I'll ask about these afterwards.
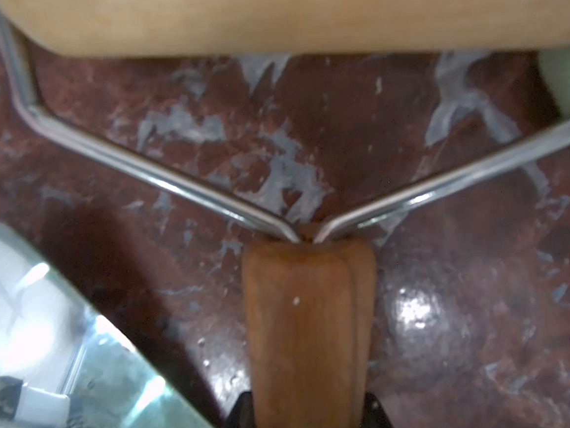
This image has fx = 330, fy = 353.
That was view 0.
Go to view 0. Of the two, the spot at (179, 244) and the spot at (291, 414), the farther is the spot at (179, 244).
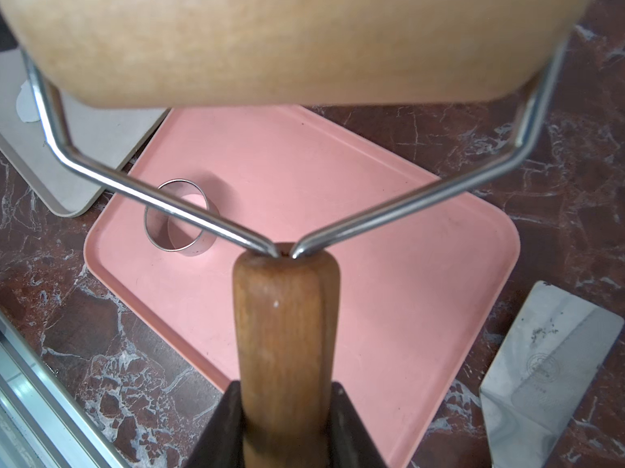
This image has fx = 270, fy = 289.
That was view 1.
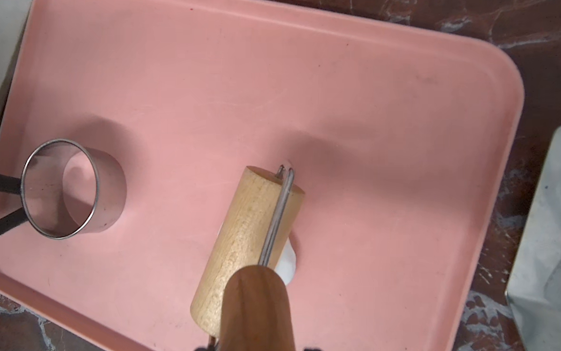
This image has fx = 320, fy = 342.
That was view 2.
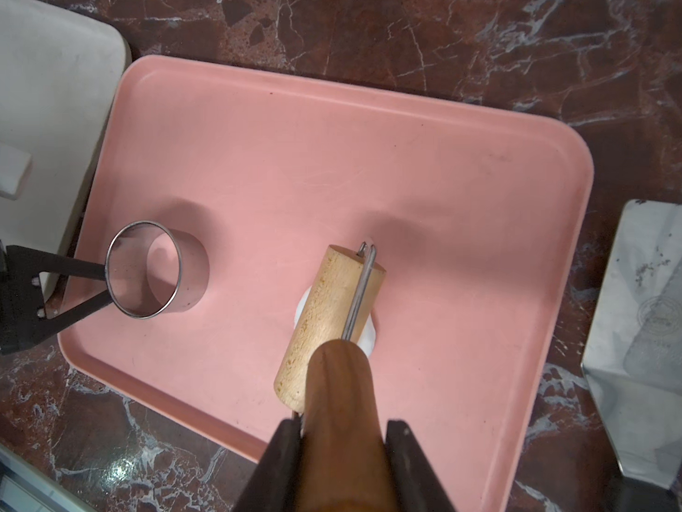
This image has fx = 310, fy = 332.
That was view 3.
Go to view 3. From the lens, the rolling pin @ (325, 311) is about 180 millimeters away.
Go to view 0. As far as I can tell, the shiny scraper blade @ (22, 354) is 89 millimeters from the camera.
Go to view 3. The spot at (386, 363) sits 225 millimeters from the camera.
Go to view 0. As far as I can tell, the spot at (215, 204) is 84 millimeters from the camera.
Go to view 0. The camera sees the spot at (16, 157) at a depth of 90 millimeters.
